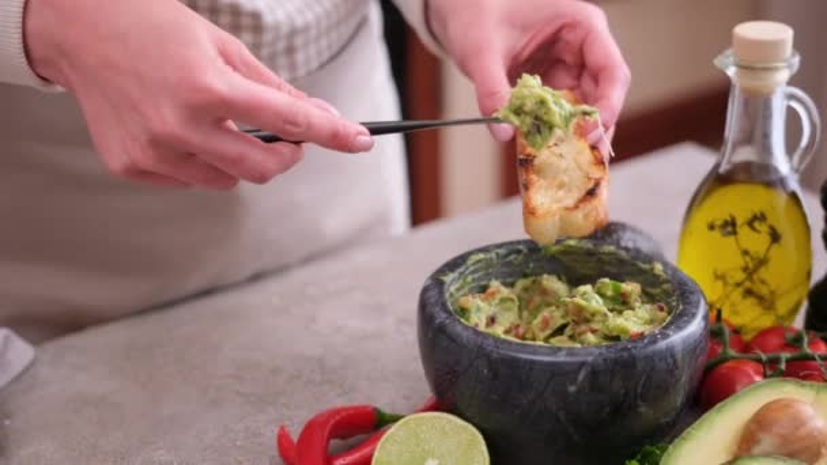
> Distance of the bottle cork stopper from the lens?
Approximately 83.3 cm.
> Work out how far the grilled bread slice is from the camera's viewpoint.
Approximately 82.0 cm.
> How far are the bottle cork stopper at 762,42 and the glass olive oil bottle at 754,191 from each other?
Approximately 9.5 cm.
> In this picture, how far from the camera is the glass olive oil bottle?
Approximately 88.1 cm.
